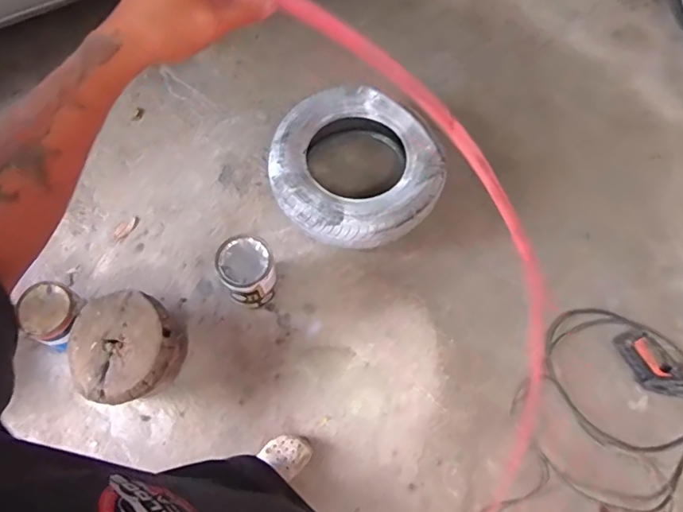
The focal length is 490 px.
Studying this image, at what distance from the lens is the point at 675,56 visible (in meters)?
1.874

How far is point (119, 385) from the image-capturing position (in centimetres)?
115.9

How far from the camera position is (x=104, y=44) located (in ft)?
1.123

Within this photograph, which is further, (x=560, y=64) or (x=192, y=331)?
(x=560, y=64)

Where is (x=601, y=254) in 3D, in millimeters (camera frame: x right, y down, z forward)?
(793, -6, 1566)

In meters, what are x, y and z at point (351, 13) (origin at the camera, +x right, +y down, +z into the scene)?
(0.036, -1.032, 2.080)

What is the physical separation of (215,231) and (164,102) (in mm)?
635

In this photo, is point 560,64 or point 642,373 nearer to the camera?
point 642,373

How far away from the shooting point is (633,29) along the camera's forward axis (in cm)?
194.8

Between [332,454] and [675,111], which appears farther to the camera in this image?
[675,111]

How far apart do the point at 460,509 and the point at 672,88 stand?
1619 millimetres

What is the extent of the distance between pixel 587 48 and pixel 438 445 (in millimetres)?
1601

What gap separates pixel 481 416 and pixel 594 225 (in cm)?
69.4

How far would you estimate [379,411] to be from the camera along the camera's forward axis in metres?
1.385

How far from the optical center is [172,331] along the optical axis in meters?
1.243

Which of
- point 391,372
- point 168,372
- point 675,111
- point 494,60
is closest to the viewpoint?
point 168,372

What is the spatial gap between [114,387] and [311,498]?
22.73 inches

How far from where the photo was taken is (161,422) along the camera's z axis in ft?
4.351

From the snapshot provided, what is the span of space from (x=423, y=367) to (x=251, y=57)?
1459 millimetres

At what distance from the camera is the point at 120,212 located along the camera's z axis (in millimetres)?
1594

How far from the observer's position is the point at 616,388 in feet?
4.792

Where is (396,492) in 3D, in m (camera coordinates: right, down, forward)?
(0.141, 0.622, 1.294)

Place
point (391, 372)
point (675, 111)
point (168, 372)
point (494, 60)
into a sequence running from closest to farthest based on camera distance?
point (168, 372), point (391, 372), point (675, 111), point (494, 60)
